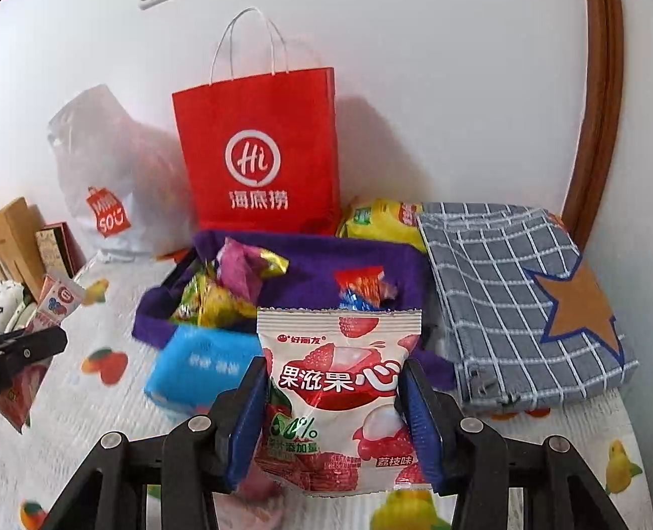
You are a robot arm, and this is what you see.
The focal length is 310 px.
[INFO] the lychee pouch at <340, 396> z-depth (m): 0.095
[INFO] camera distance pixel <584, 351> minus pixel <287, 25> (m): -0.129
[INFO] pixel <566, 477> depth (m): 0.044
